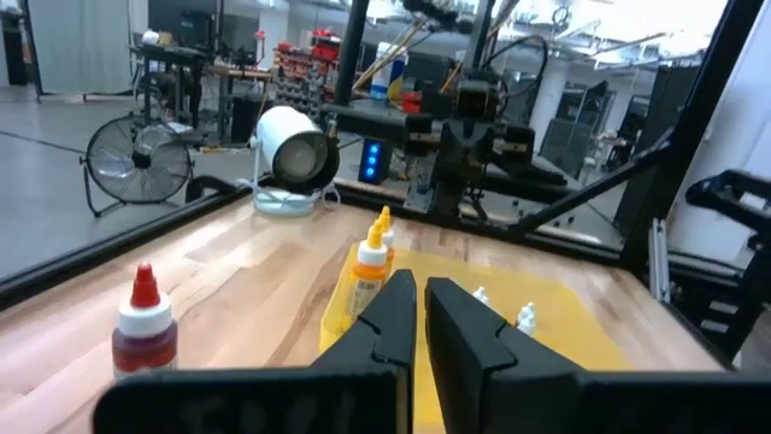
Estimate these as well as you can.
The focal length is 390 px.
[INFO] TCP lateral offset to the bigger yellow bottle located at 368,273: Left 3 cm.
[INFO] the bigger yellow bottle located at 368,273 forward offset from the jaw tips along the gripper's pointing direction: 23 cm.
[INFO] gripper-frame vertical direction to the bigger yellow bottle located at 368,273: Down.
